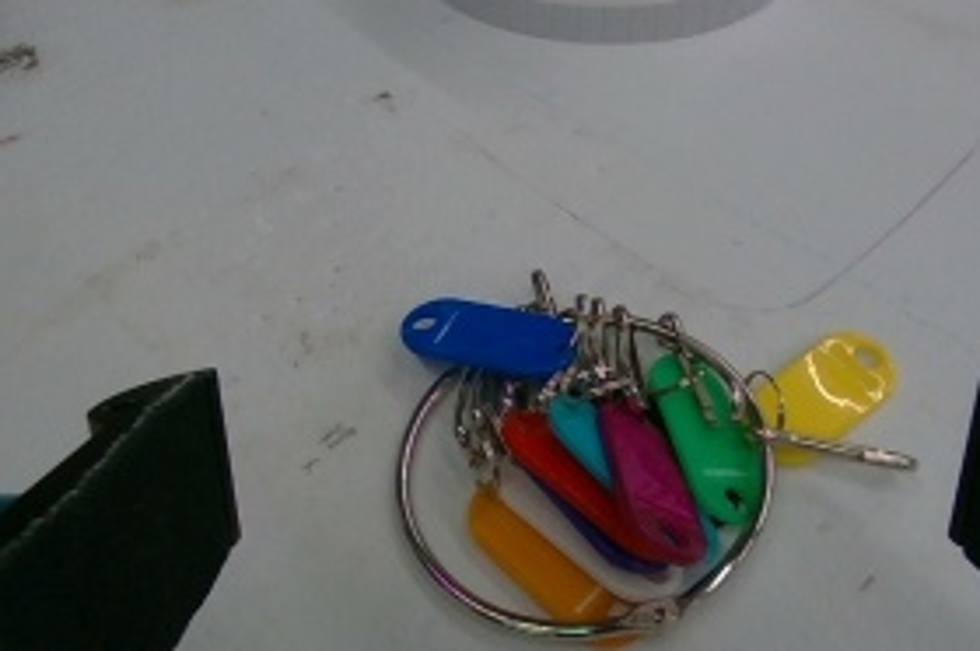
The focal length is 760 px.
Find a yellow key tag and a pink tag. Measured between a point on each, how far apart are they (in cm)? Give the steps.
Yellow key tag: at (838, 383), depth: about 19.1 cm
Pink tag: at (652, 495), depth: about 15.6 cm
Offset in the image plane: about 5.8 cm
Depth offset = 19.1 - 15.6 = 3.5 cm
Total distance = sqrt(offset in the image plane^2 + depth offset^2) = sqrt(5.8^2 + 3.5^2) = 6.8 cm
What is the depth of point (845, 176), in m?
0.24
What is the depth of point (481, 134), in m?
0.26
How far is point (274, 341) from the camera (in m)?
0.21
